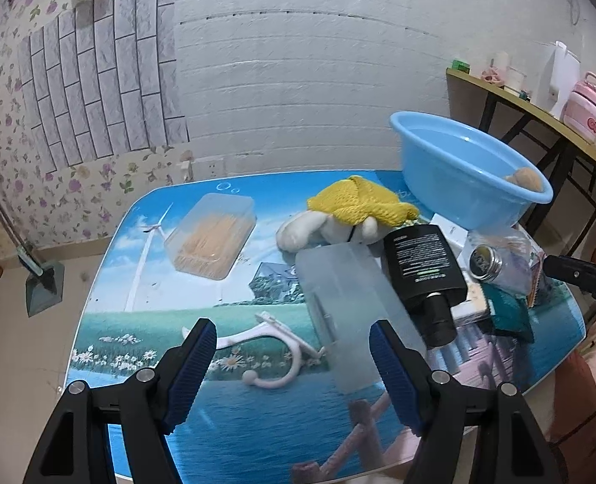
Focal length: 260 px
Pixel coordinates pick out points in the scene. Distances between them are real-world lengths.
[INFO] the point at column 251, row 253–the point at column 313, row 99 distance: 26 inches.
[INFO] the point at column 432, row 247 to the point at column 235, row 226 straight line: 7 inches.
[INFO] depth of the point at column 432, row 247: 8 inches.
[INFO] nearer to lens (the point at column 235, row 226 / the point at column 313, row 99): The point at column 235, row 226.
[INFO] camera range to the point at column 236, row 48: 23 inches.
